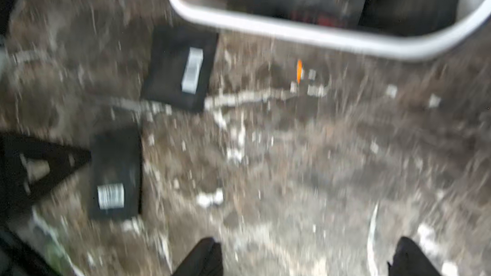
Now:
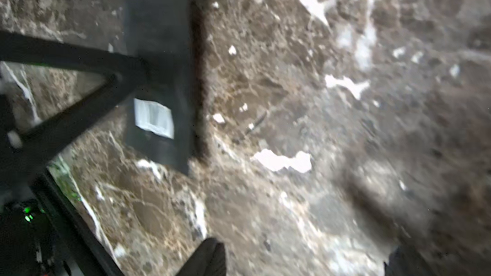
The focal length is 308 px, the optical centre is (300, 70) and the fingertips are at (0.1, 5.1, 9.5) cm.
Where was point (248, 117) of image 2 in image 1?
[192, 180]
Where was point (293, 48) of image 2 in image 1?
[213, 142]
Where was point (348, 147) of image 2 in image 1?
[237, 183]
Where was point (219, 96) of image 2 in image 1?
[177, 172]
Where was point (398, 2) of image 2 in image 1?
[252, 117]
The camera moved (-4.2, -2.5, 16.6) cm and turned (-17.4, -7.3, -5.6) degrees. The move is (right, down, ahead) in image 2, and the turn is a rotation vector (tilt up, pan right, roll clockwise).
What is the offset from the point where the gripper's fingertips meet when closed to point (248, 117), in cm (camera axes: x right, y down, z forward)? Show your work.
Match in image 1: (192, 180)
Lens distortion: small, but non-square pixels can throw off triangulation
Estimated depth: about 14.7 cm
Right of the camera = (x - centre x) * depth / focal length = (248 - 300) * 14.7 / 308 = -2.5 cm
Down from the camera = (y - centre y) * depth / focal length = (117 - 70) * 14.7 / 308 = 2.2 cm
From the fingertips = (right, down, depth) - fingertips = (-2.5, 2.2, 14.7) - (0.1, 5.1, 9.5) = (-2.6, -2.9, 5.2) cm
Is that point where the fingertips would close? no
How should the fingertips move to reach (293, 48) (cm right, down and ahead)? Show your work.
Match in image 1: (213, 142)
Lens distortion: small
Without the rotation = (213, 142) rotated by (17.4, 7.3, 5.6) degrees = (254, 40)
Shift in x = 254 - 293 = -39 px
Pixels from centre = 254 - 300 = -46 px
Depth = (focal length * move right - pixels from centre * move ahead) / shift = (308 * (-4.2) - (-46) * 16.6) / (-39) = (-1293.6 - (-763.6)) / (-39) = -530 / (-39) = 13.6 cm
Right of the camera = (x - centre x) * depth / focal length = (293 - 300) * 13.6 / 308 = -0.3 cm
Down from the camera = (y - centre y) * depth / focal length = (48 - 70) * 13.6 / 308 = -1.0 cm
From the fingertips = (right, down, depth) - fingertips = (-0.3, -1.0, 13.6) - (0.1, 5.1, 9.5) = (-0.4, -6.1, 4.1) cm
Is that point where the fingertips would close? no
